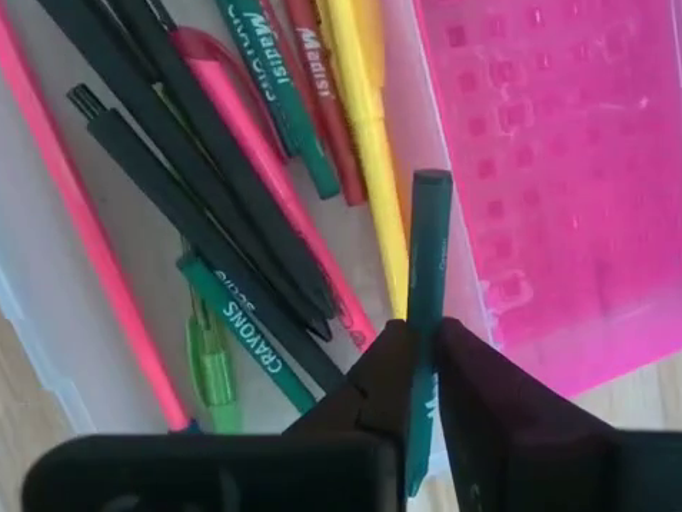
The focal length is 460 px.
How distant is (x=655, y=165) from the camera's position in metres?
0.20

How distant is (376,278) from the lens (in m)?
0.18

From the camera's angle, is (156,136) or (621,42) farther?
(621,42)

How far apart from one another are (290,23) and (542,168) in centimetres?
11.2

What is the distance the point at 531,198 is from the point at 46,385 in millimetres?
196

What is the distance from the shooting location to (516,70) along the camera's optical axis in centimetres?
17.8

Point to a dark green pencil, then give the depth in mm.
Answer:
(422, 256), 97 mm

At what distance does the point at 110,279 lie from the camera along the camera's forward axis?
163 mm

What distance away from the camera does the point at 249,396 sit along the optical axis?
18.0cm

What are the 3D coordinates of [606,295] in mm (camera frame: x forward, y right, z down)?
(202, 121, 18)

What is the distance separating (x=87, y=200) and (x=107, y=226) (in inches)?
0.40

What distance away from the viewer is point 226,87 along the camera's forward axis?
0.15 metres

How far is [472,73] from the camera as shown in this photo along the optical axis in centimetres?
17.5

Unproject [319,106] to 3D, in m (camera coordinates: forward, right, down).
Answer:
(0.159, -0.007, -0.051)

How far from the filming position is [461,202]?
182 mm

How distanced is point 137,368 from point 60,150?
7.7cm
